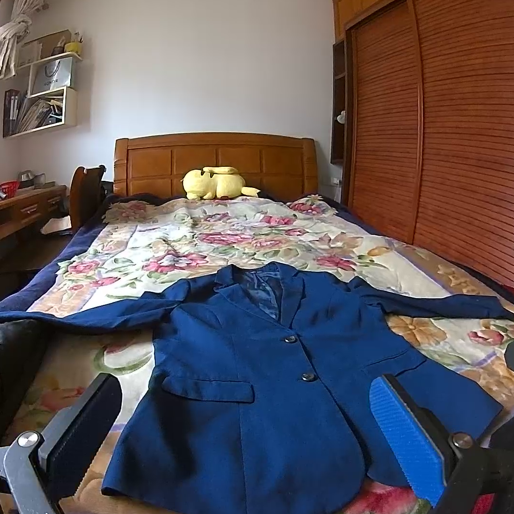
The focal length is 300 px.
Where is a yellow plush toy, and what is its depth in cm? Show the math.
Location: (216, 182)
Edges: (183, 184), (244, 181)
Apparent size = sqrt((244 - 183)**2 + (184 - 181)**2) = 61 px
Actual size ~ 36.5 cm
Distance from the camera = focal length * actual size / apparent size = 300 * 36.5 / 61 = 179.5 cm
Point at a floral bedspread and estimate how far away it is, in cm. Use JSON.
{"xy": [146, 247], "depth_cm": 105.1}
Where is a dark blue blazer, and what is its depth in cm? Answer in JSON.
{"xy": [253, 425], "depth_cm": 32.8}
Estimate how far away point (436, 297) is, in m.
0.673
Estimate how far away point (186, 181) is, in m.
1.671
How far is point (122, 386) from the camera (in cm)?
40.9
